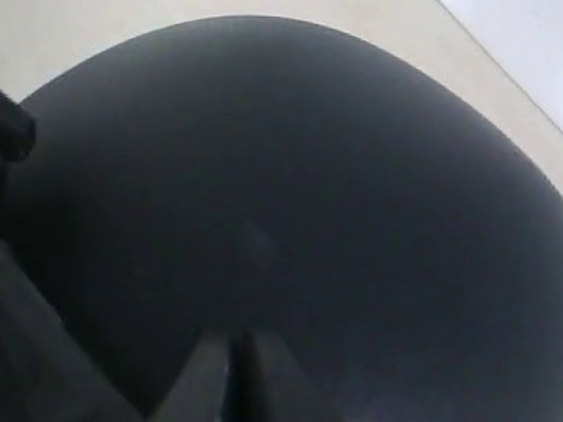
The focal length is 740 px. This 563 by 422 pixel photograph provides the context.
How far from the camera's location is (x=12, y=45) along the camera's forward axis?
2.407ft

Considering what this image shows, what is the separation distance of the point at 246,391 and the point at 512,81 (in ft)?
2.287

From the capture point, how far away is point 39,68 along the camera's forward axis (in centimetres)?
71.8

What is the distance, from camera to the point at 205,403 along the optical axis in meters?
0.090

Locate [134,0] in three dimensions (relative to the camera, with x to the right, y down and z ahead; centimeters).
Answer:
(-15.9, -22.7, 78.2)

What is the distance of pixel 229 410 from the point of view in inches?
3.60

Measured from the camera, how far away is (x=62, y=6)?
2.527 feet

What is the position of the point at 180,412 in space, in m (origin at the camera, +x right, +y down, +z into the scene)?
(-0.012, 0.024, 0.088)

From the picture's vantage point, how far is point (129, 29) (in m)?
0.756

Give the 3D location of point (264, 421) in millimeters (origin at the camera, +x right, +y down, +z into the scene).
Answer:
(-2, 25, 88)

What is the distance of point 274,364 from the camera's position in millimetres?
101

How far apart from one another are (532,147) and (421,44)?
6.30 inches

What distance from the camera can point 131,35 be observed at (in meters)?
0.752

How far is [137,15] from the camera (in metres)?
0.768
